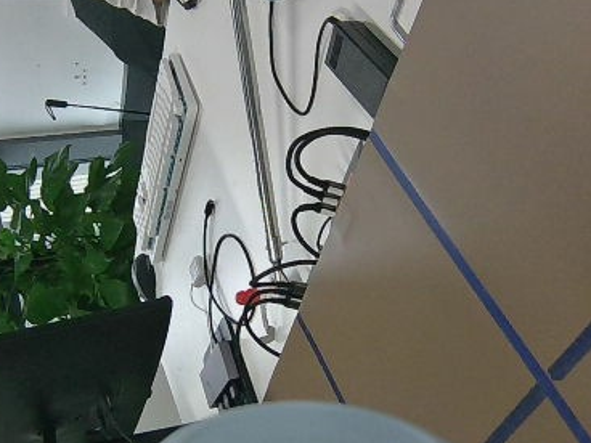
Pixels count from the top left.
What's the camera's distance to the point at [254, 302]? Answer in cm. Approx. 90.8 cm.
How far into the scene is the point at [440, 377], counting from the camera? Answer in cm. Approx. 56.4 cm.
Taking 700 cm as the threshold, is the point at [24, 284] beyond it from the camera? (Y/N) N.
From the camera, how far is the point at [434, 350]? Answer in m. Approx. 0.568 m.
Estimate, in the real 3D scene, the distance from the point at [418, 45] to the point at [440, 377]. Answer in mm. Approx. 243 mm.
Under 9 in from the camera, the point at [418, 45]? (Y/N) N.
